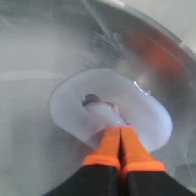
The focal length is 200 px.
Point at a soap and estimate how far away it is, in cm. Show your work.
Location: (69, 104)
Opposite edges: (62, 82), (161, 147)
Size in the image = sqrt((161 - 62)^2 + (147 - 82)^2) = 118 px
Physical size: about 7.1 cm
Distance = focal length * physical size / size in the image = 200 * 7.1 / 118 = 12.0 cm
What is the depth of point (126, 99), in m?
0.12
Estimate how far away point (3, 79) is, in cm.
10.3
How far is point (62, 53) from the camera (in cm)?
10.5
